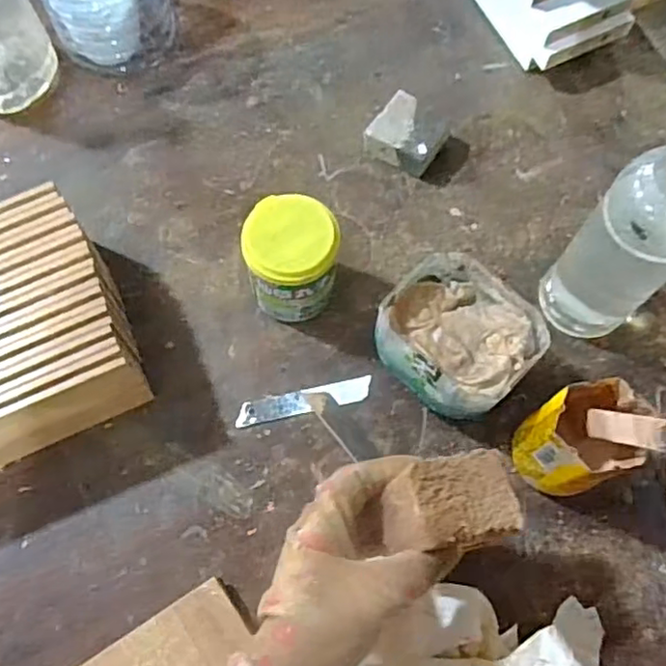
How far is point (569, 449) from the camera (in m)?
0.382
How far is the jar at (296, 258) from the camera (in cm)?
45.6
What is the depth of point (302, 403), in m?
0.472
